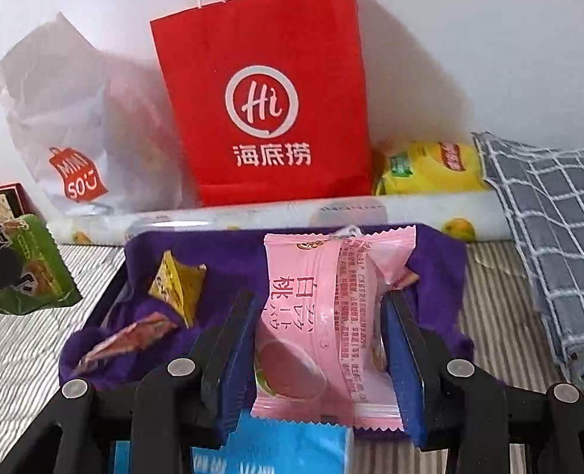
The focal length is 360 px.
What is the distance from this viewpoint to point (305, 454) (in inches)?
7.03

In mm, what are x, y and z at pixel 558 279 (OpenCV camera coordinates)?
(224, 42, 246)

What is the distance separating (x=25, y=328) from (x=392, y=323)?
1.543ft

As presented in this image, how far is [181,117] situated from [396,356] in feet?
1.292

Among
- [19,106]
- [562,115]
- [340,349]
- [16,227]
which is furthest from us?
[562,115]

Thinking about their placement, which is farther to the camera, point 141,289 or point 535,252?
point 141,289

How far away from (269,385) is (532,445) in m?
0.076

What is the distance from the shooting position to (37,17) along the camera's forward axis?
16.64 inches

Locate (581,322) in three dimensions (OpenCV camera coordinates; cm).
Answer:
(23.4, 7.6, 22.2)

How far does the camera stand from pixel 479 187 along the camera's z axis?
1.310 feet

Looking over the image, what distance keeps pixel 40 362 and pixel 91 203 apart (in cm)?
23.7

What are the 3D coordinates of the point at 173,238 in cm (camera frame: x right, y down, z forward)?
(-13.9, 0.3, 41.3)

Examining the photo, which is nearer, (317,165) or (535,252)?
(535,252)

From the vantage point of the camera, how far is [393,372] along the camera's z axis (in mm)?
94

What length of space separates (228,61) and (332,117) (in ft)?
0.419

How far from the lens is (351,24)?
11.59 inches

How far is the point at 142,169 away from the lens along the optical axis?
44.6cm

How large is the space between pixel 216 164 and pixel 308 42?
193 millimetres

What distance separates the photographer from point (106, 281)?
1.387ft

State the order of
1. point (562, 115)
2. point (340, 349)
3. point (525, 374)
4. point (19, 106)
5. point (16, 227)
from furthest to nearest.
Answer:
point (562, 115)
point (19, 106)
point (525, 374)
point (16, 227)
point (340, 349)

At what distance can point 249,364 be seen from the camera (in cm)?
10.0

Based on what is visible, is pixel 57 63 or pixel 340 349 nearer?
pixel 340 349

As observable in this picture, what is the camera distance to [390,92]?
44.5 centimetres
